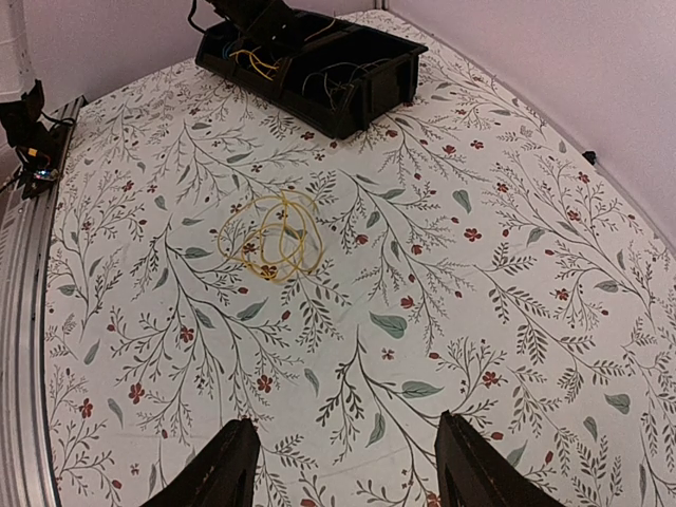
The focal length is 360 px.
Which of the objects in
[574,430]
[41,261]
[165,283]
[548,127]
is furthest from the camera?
[548,127]

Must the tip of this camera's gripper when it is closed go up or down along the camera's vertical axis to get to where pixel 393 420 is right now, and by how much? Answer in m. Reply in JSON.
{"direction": "down", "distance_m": 0.077}

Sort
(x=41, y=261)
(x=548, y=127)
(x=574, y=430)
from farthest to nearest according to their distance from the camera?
(x=548, y=127) > (x=41, y=261) > (x=574, y=430)

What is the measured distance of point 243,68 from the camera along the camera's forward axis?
46.4cm

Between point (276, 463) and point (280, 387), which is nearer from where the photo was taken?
point (276, 463)

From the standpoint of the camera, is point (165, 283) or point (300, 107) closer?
point (165, 283)

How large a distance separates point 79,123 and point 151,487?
25.58 inches

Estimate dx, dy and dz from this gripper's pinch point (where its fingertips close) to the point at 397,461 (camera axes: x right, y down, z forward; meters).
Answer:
(0.042, 0.103, 0.140)

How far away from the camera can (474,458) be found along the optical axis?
68mm

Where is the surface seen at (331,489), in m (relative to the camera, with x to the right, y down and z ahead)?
(-0.006, 0.175, 0.224)

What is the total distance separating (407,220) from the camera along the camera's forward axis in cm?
35.4

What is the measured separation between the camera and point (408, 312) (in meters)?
0.300

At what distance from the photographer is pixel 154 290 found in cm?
32.8

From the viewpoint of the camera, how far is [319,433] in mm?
249

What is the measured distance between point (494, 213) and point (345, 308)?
18.5 centimetres

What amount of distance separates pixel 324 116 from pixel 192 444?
0.357 meters

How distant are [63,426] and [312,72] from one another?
1.671 ft

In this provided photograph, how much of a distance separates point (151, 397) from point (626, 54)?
628 millimetres

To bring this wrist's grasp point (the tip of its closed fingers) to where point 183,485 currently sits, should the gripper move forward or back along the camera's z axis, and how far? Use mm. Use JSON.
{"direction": "back", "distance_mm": 34}

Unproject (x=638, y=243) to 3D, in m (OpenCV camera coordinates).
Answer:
(0.345, -0.009, 0.317)

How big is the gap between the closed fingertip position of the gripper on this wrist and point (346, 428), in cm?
17.7

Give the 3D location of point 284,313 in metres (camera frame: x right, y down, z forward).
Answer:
(-0.048, 0.054, 0.307)

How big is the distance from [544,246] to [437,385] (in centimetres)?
18.2

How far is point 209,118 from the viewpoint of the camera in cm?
48.2

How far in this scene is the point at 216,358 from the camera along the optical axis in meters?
0.287

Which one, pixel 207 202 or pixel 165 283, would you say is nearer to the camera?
pixel 165 283

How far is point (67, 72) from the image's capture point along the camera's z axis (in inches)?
22.01
